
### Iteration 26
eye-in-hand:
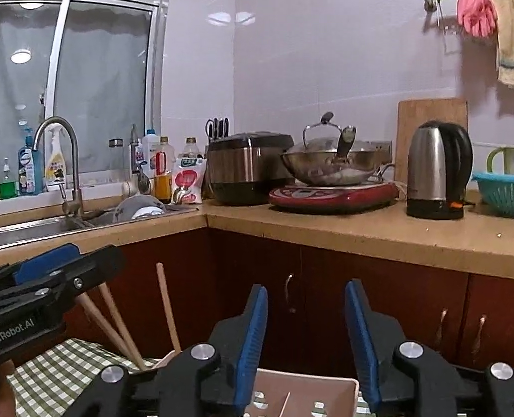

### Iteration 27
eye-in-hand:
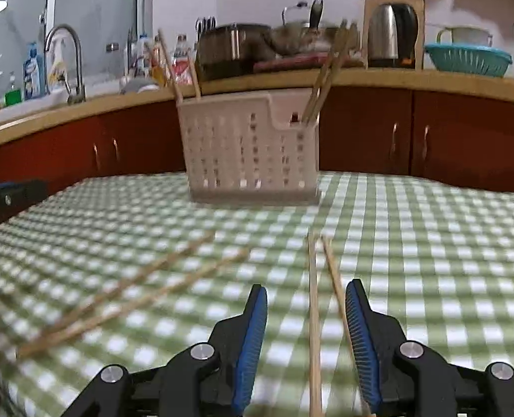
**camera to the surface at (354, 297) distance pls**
106 mm

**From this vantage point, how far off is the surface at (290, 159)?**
371 mm

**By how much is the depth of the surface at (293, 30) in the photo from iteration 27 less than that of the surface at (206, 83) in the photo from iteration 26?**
656 mm

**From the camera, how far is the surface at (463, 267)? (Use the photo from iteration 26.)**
399 mm

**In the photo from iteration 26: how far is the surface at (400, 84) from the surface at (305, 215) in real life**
639 mm

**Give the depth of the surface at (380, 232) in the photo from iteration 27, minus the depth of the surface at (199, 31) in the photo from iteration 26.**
-1145 mm

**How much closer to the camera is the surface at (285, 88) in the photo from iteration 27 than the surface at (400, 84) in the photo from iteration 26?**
177 mm

